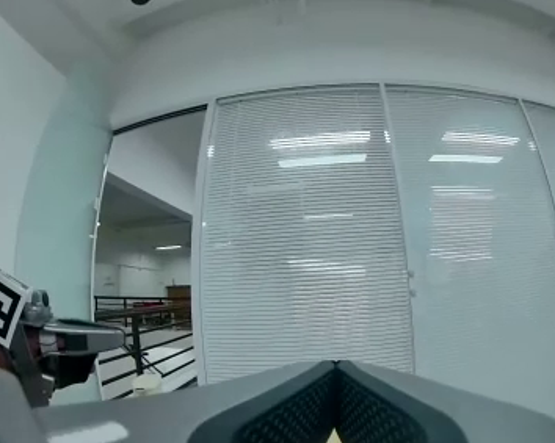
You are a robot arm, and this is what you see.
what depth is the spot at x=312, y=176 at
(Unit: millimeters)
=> 1310
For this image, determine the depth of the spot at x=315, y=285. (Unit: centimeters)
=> 115.9
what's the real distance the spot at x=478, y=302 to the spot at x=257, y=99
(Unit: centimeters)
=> 181.9
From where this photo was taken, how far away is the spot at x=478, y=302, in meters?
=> 0.902
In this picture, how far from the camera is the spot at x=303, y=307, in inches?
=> 45.1
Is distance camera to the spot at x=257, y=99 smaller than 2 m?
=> Yes.
